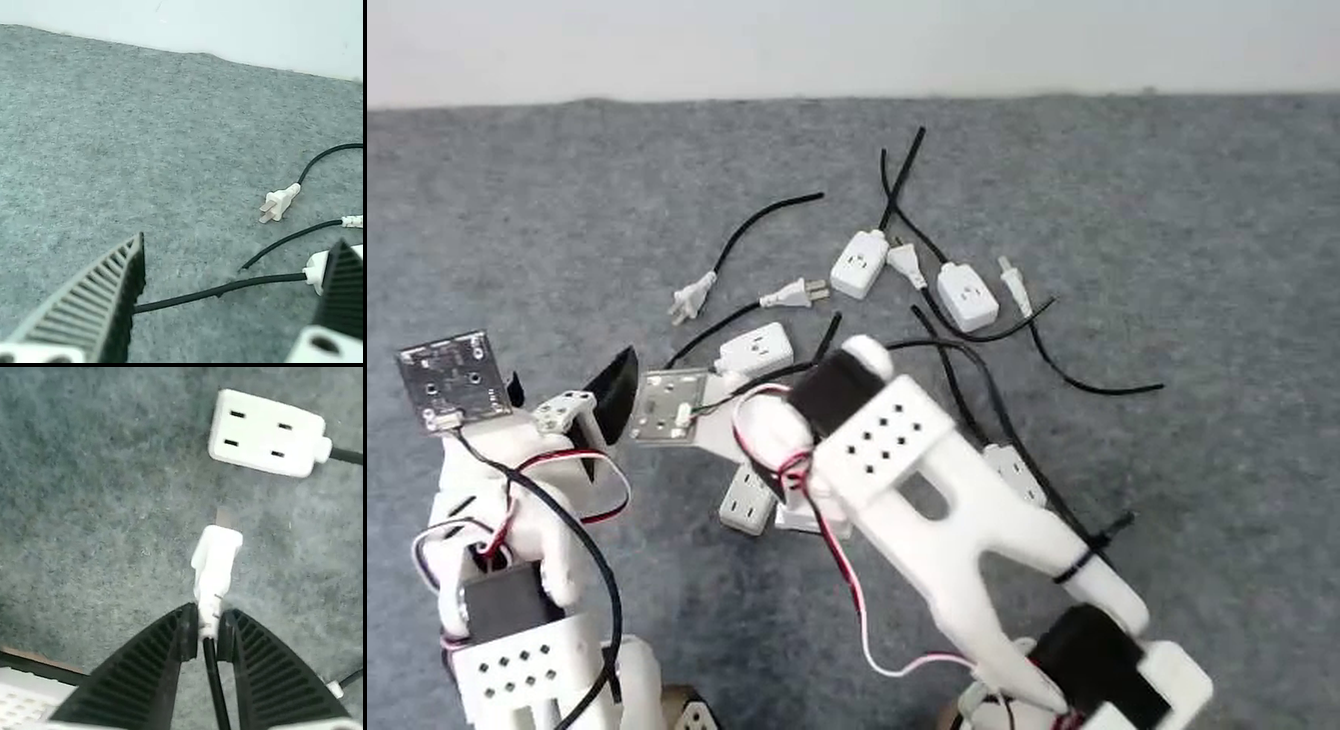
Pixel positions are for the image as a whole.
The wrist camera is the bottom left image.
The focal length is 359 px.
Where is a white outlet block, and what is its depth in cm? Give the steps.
Location: (267, 432)
Endpoints: (212, 422), (330, 450)
Span in the image = √((330 - 212)² + (450 - 422)²) = 121 px
True span ≈ 5.7 cm
Distance from the camera = focal length × true span / span in the image = 359 × 5.7 / 121 = 16.9 cm
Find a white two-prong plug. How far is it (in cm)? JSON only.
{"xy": [218, 559], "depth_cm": 14.1}
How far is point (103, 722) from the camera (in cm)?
8.0
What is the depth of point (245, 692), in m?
0.09
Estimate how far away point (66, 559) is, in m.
0.20
